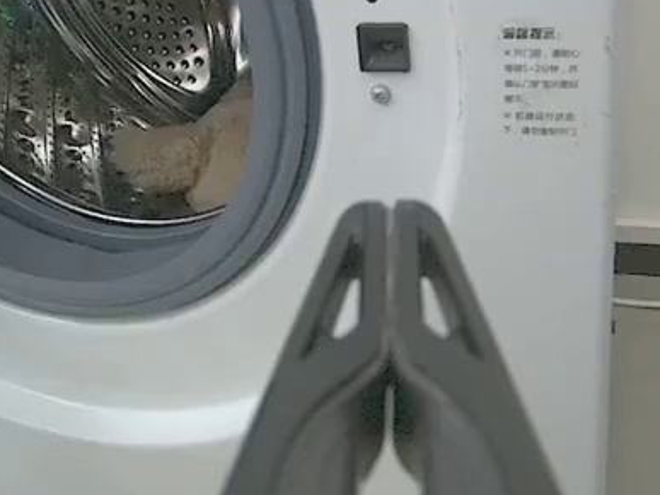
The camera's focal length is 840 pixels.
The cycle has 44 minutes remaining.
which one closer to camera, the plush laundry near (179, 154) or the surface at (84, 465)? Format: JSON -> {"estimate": "surface at (84, 465)"}
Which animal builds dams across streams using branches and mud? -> The beaver
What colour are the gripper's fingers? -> Grey
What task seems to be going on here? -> Loading or unloading laundry
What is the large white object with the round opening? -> It is a front-loading washing machine.
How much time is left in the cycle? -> 44 minutes
